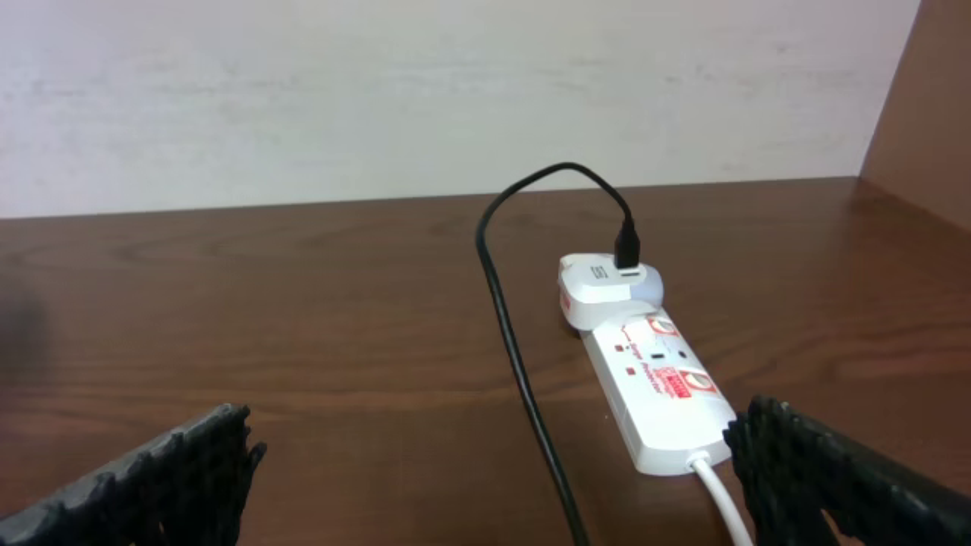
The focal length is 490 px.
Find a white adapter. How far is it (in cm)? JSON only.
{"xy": [672, 410], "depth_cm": 28.0}
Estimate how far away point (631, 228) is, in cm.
34.9
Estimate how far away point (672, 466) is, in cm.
26.6
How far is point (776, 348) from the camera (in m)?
0.361
